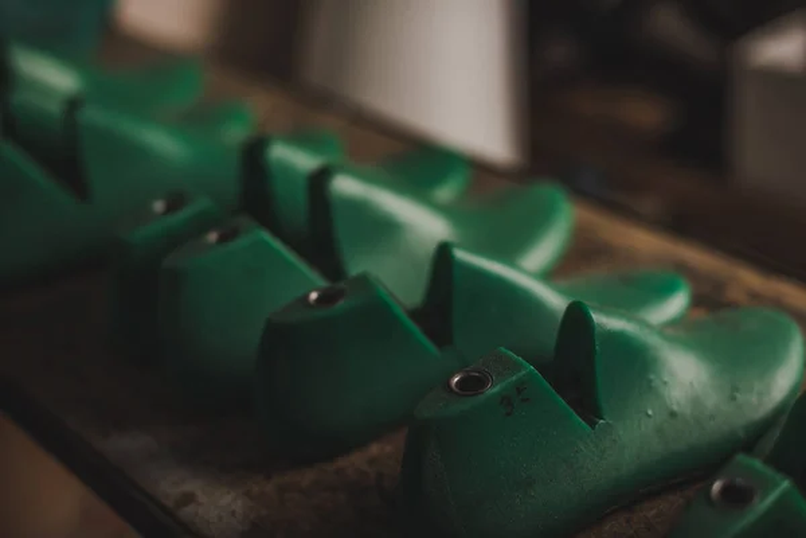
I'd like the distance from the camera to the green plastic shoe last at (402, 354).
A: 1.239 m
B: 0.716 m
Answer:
B: 0.716 m
